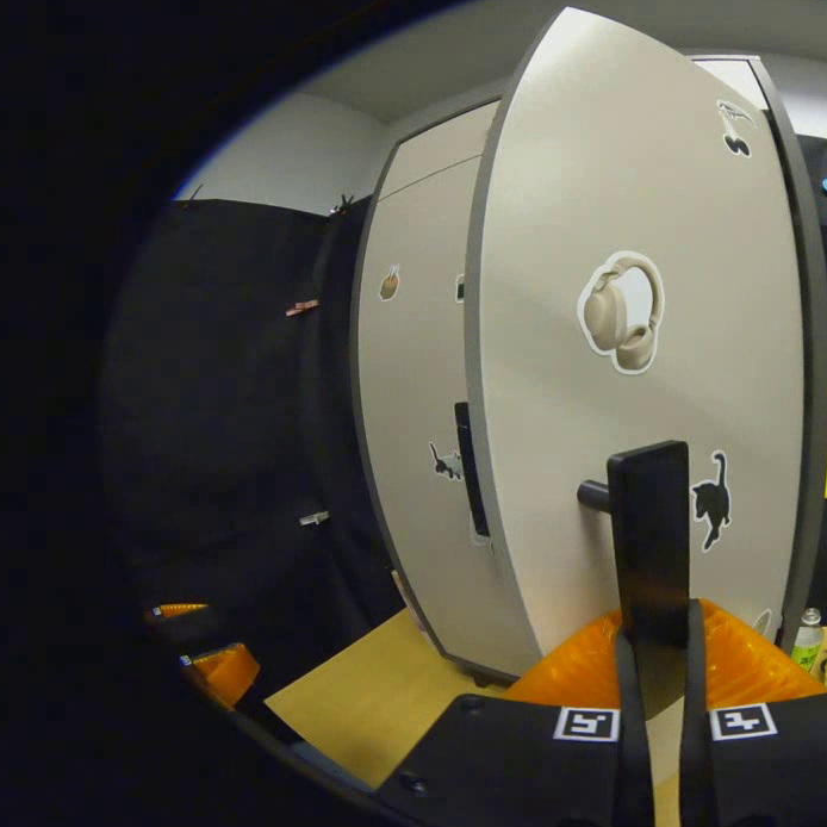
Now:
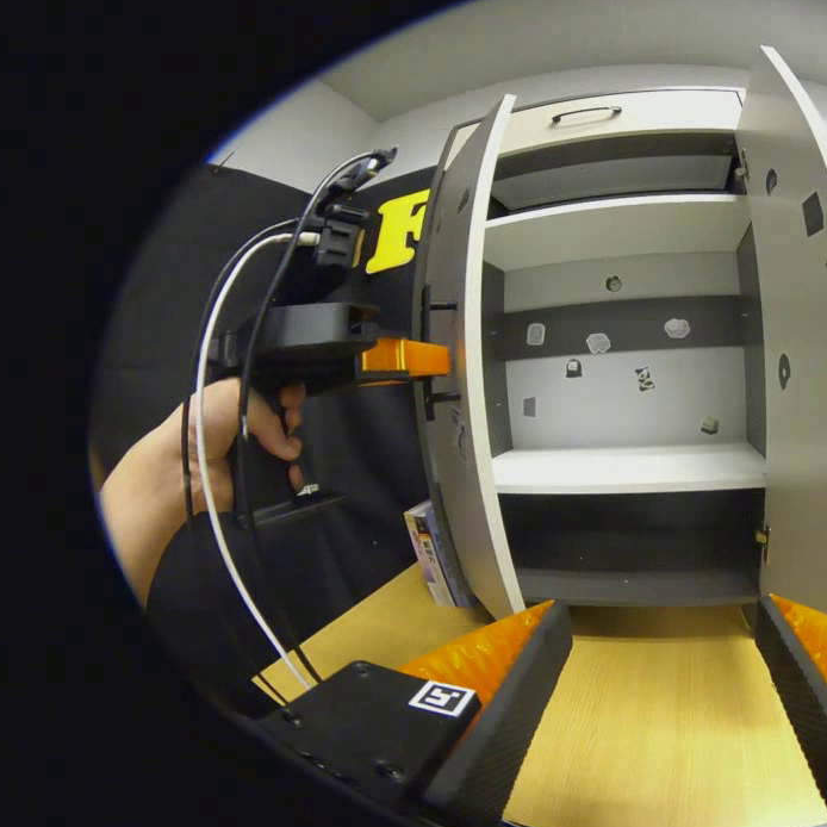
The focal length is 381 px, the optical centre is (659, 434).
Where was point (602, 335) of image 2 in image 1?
hidden
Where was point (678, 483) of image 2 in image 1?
hidden
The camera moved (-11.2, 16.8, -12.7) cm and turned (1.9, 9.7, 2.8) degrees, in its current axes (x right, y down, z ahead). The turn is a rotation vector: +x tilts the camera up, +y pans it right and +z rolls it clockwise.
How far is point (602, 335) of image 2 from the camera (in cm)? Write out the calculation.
Match in image 1: hidden, so can't triangulate
Depth ≈ 74.5 cm
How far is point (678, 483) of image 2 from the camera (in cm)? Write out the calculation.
Match in image 1: hidden, so can't triangulate
Depth ≈ 50.9 cm
